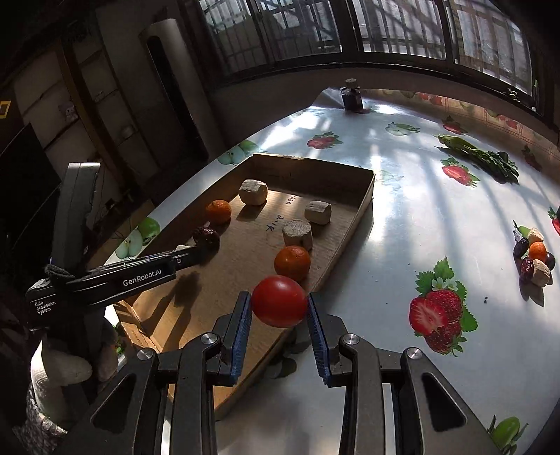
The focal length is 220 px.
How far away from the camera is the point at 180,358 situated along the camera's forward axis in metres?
0.06

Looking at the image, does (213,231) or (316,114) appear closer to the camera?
(213,231)

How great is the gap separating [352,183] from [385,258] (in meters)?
0.11

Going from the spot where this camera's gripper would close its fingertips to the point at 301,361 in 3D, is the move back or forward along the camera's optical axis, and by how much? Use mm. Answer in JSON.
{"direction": "forward", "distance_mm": 22}

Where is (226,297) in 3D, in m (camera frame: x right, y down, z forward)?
(-0.050, 0.055, 0.205)

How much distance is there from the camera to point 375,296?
171mm

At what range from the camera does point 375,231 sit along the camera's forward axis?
0.712 feet

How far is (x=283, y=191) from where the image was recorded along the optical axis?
0.979 ft

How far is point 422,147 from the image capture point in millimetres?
310

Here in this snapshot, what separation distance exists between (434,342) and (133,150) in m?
2.12

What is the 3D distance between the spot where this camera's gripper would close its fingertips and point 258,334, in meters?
0.06

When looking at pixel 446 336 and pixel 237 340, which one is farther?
pixel 446 336

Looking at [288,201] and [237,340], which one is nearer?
[237,340]

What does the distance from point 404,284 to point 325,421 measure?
0.14 metres

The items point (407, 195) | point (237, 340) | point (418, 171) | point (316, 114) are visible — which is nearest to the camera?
point (237, 340)

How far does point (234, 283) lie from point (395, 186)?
0.792ft

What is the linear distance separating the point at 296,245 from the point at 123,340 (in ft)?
0.78

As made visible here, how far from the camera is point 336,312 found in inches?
6.78

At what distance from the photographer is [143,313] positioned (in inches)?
8.51

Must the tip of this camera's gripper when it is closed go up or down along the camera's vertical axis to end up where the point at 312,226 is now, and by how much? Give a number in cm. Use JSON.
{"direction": "up", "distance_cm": 5.3}

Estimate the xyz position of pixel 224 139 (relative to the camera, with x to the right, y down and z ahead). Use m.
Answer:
(-0.536, -1.046, 1.972)

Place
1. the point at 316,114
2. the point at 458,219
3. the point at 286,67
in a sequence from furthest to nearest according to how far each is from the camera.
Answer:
the point at 286,67 > the point at 316,114 > the point at 458,219

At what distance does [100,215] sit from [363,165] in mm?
2128

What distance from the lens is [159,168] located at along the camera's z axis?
169.3 cm

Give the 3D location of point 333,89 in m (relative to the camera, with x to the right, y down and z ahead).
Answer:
(0.188, -0.504, 0.565)

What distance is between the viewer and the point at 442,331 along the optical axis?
5.07 inches

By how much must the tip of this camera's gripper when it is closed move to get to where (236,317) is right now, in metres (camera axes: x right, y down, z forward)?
(-0.019, -0.002, -0.039)
